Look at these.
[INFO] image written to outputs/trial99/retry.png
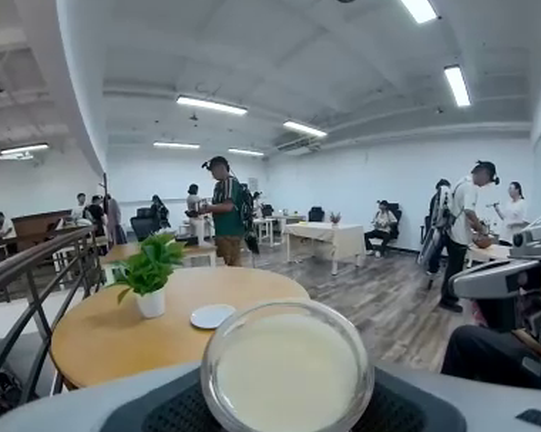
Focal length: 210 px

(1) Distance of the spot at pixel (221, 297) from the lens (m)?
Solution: Roughly 0.80 metres from the viewpoint.
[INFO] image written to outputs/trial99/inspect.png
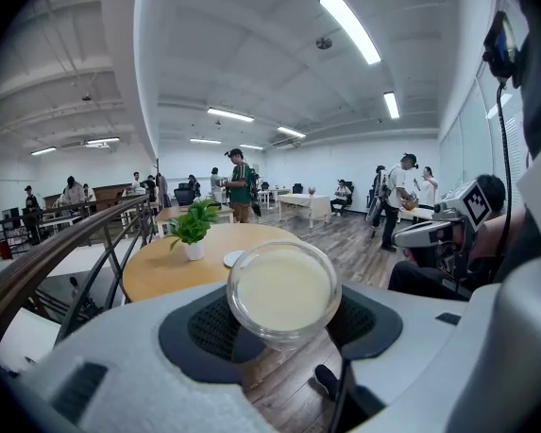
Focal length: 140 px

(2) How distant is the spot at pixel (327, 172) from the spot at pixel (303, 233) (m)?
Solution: Straight line: 3.41 metres.
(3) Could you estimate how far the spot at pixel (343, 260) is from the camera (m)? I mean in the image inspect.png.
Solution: The spot at pixel (343, 260) sits about 1.93 metres away.
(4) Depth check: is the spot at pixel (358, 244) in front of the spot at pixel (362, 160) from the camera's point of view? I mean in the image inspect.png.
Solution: Yes.
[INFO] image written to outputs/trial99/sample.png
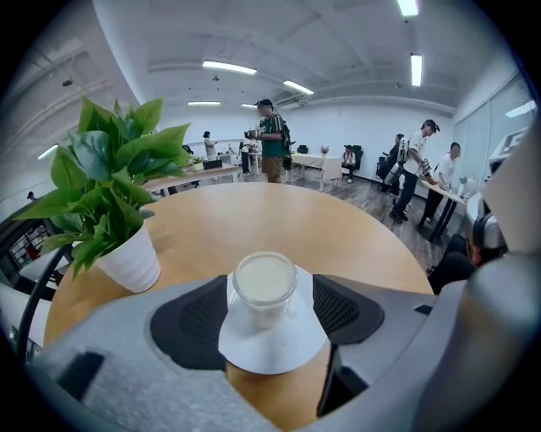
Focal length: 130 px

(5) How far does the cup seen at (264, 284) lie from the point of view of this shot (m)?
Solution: Around 0.10 metres.
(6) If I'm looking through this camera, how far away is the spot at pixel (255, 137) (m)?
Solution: I'd estimate 1.64 metres.
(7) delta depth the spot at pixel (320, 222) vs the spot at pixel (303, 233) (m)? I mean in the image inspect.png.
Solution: Roughly 0.70 metres farther from the camera.
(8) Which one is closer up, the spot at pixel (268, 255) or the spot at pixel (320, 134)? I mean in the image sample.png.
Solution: The spot at pixel (268, 255) sits closer.
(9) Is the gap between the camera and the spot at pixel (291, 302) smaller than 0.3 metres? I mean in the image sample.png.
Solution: Yes.
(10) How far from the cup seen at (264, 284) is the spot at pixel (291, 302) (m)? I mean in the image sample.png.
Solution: Just about 0.08 metres.
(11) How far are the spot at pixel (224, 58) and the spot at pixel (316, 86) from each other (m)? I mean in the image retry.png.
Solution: That's roughly 1.99 metres.
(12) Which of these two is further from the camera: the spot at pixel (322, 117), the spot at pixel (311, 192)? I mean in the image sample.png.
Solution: It would be the spot at pixel (322, 117).
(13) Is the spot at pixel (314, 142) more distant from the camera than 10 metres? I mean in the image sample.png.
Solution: No.
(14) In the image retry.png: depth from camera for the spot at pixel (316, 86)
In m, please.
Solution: Around 4.32 metres.
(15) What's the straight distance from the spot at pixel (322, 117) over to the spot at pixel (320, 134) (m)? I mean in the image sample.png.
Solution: Estimated: 0.71 metres.
